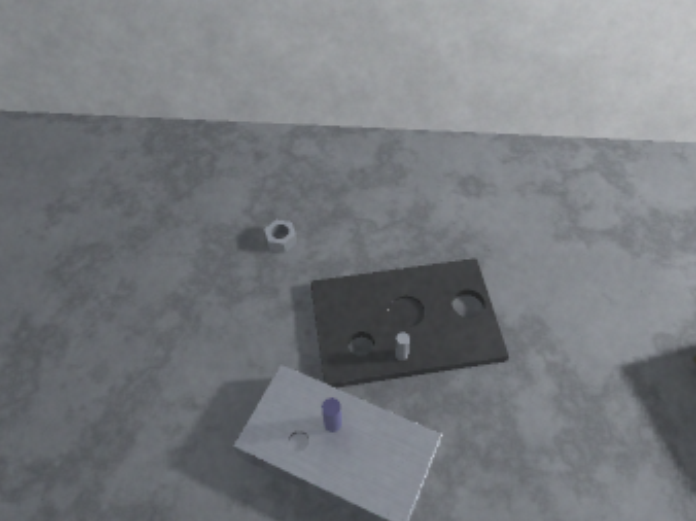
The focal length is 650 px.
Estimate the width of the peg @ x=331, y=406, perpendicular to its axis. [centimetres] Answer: 1.3
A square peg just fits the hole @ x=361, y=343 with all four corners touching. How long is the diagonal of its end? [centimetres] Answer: 2.2
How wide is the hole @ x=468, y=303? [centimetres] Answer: 2.8
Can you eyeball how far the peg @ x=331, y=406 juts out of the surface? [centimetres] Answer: 3.0
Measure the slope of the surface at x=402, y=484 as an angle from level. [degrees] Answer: 0
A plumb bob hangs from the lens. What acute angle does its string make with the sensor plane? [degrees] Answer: 55
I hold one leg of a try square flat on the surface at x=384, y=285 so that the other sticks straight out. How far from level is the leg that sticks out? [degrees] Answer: 90
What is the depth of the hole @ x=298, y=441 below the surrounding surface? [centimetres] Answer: 0.5
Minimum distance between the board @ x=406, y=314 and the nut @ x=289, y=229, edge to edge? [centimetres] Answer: 4.4
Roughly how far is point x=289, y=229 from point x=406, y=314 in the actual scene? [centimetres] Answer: 13.4
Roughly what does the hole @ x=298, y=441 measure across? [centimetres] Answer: 1.5
